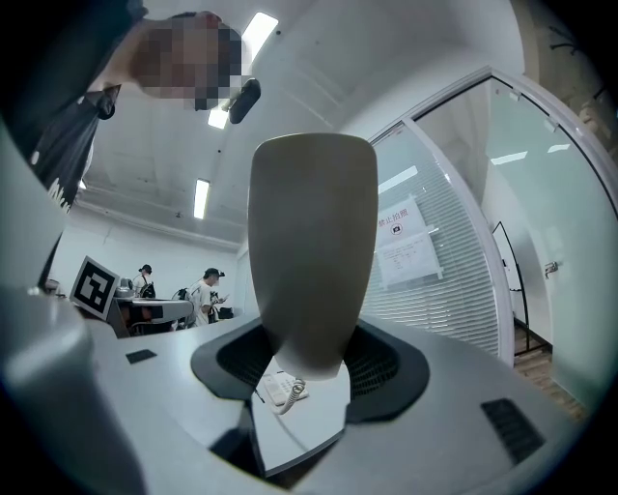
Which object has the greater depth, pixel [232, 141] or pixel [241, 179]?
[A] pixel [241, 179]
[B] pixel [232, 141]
A
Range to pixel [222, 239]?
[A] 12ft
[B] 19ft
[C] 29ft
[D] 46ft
A
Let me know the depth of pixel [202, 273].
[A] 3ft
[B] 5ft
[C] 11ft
C
